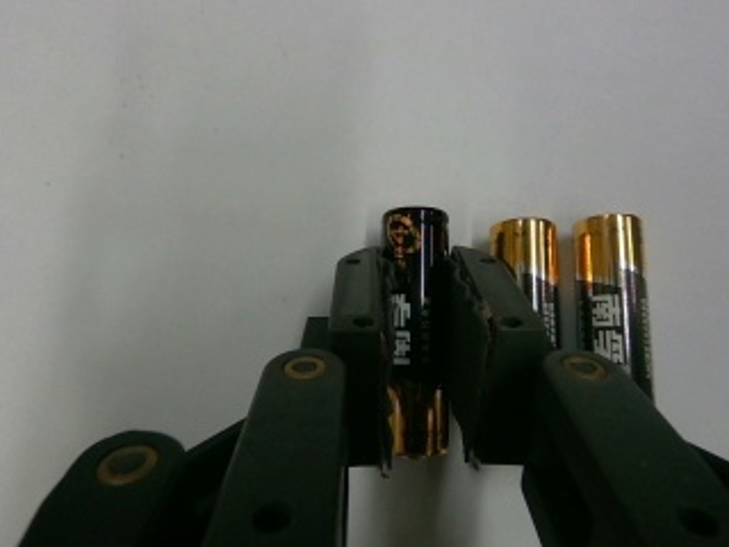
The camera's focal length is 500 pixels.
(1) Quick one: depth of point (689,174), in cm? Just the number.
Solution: 11.9
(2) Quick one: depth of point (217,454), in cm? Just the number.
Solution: 6.2
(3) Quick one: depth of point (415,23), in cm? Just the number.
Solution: 12.8
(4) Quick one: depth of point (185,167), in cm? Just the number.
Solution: 12.0
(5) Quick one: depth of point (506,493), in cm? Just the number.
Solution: 10.5
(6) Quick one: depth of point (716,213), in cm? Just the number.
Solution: 11.7
